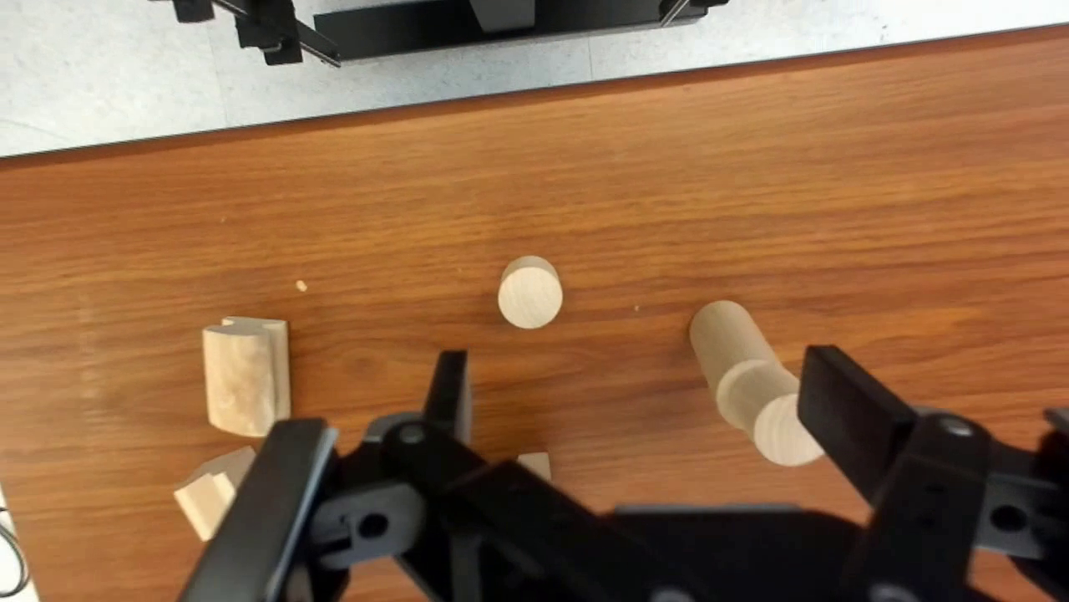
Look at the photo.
teleop here, will the slender wooden post fit between the pads at 1.8 cm open?

no

How far away from the viewer does the block sit? (in centimetres) Tell me briefly.

27.5 cm.

